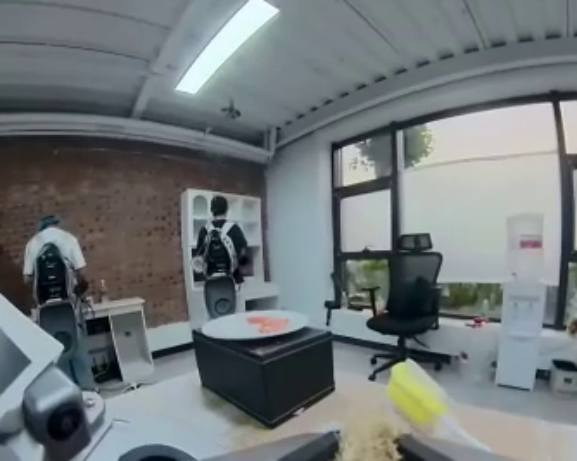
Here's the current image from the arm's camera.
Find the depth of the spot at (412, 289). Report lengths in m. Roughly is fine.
Around 2.11 m.

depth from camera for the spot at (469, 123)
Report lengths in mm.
Around 2293 mm.

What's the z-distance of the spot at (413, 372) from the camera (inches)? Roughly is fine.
Around 10 in.

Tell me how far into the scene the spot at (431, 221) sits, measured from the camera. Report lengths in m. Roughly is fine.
Around 2.53 m.

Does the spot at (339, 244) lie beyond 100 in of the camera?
Yes.

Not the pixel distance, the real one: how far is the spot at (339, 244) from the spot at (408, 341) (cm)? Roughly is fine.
Around 169 cm.

